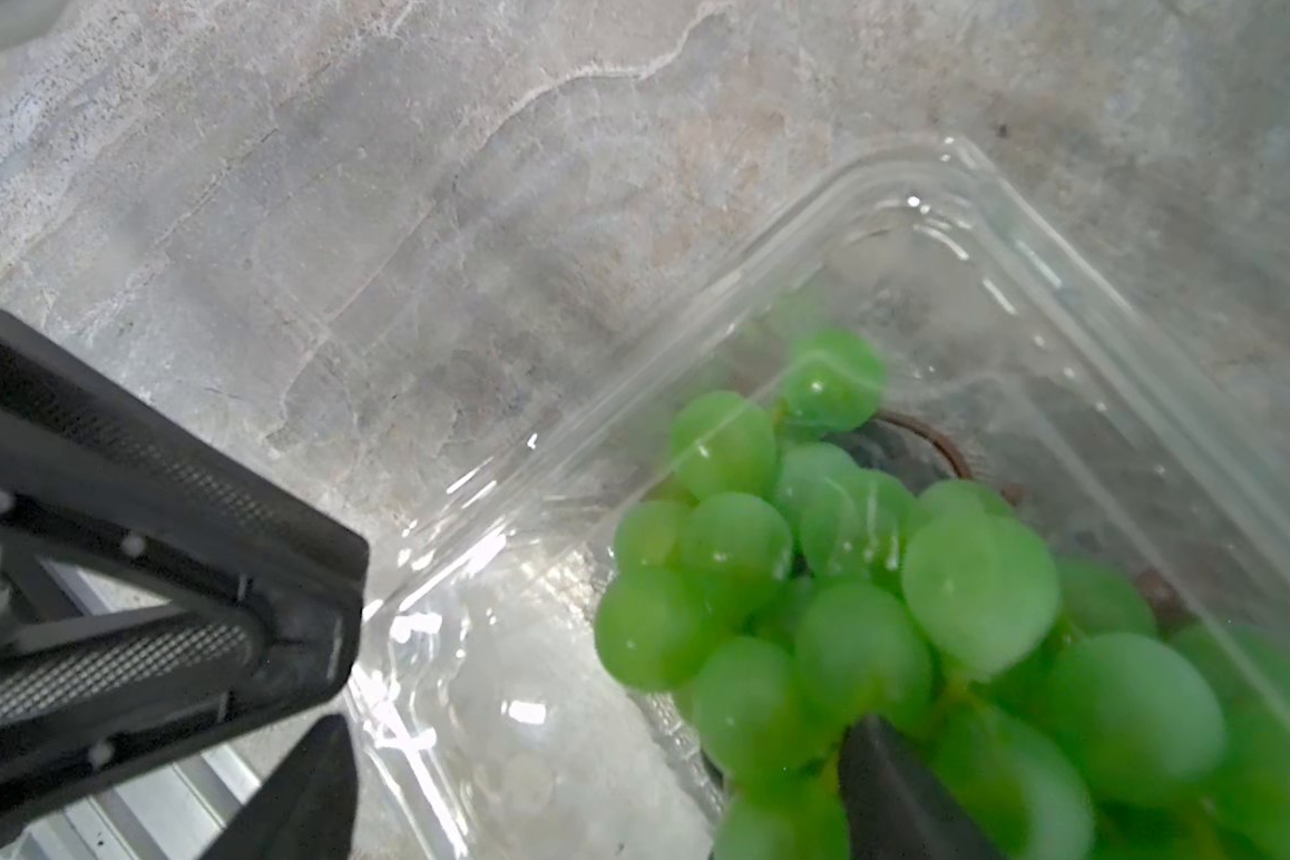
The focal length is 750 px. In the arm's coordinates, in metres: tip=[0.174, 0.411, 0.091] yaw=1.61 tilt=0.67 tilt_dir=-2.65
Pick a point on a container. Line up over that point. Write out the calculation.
Container: pixel (942, 154)
Going straight down, the gripper lands at: (678, 702)
Offset right in the picture ≈ 0.045 m
Offset up in the picture ≈ 0.096 m
Picture right, in the arm's axes = (cos(yaw), sin(yaw)) = (cos(1.61), sin(1.61)) = (-0.039, 0.999)
Picture up, in the arm's axes = (-sin(yaw), cos(yaw)) = (-0.999, -0.039)
Move = offset right × picture right + offset up × picture up = 0.045 × (-0.039, 0.999) + 0.096 × (-0.999, -0.039) = (-0.098, 0.041) m
New position = tip + move = (0.174, 0.411) + (-0.098, 0.041) = (0.076, 0.452) m
Length of the move = √((-0.098)² + 0.041²) = 0.106 m
Already lined up (within 0.02 m)? 0.106 ≥ 0.02, so no
